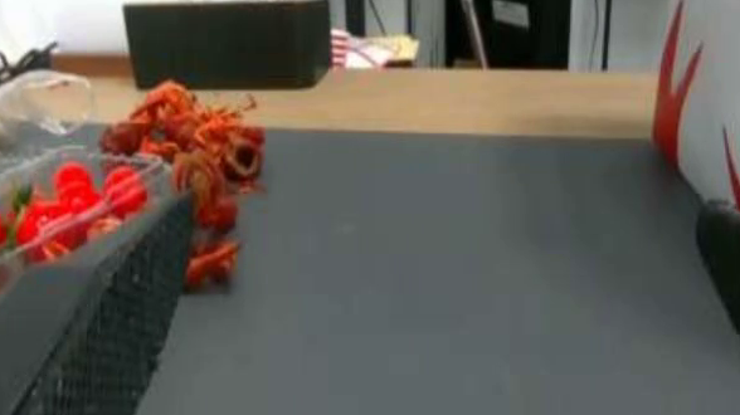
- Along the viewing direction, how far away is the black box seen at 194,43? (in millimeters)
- 737 millimeters, roughly.
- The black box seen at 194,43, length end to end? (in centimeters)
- About 24.4 centimeters, I think.
